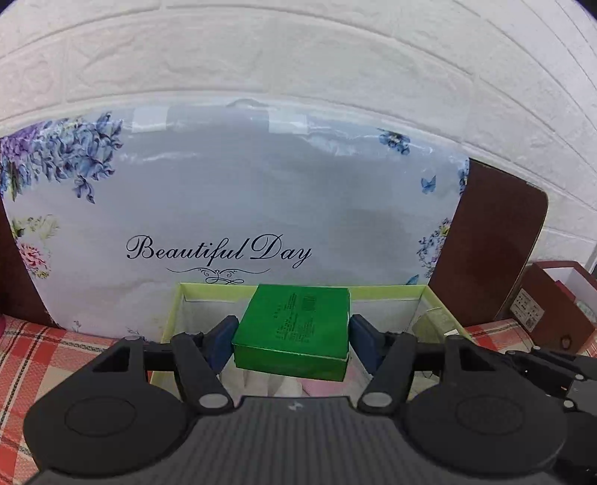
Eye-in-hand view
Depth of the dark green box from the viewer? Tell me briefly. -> 132 mm.
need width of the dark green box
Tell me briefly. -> 54 mm wide.
